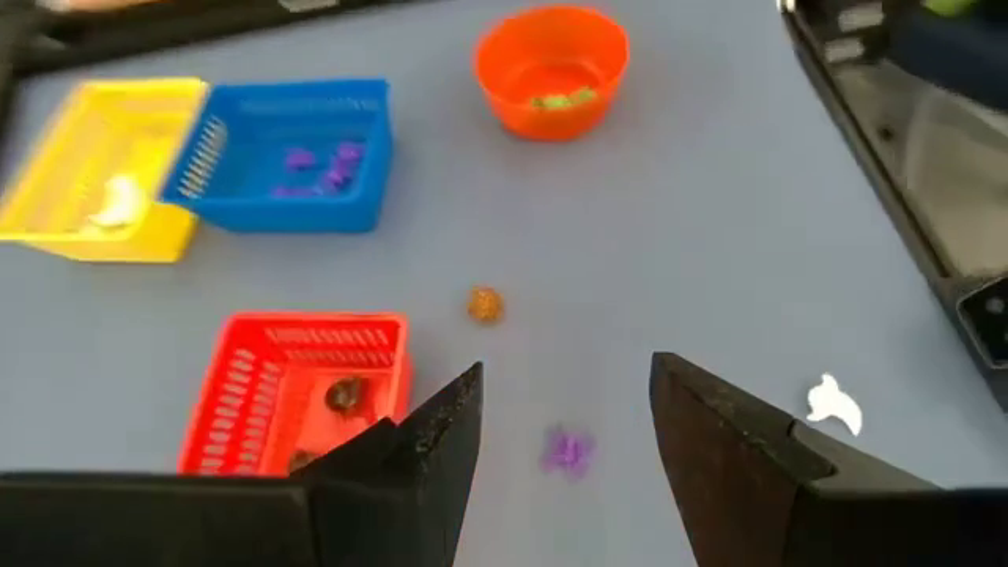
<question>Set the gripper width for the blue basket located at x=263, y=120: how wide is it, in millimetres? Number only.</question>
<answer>154</answer>
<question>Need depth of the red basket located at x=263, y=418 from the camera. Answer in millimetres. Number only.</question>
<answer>321</answer>
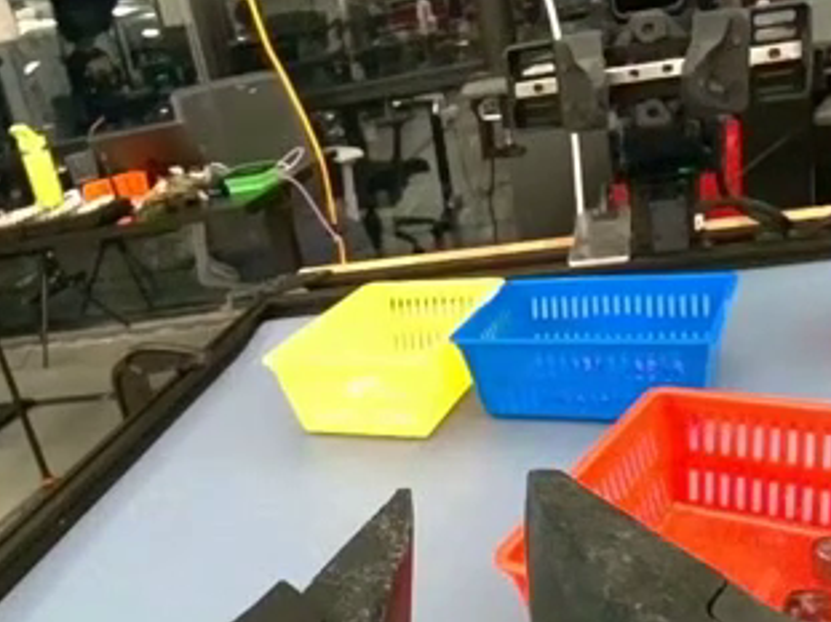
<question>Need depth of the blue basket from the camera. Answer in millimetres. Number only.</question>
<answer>479</answer>
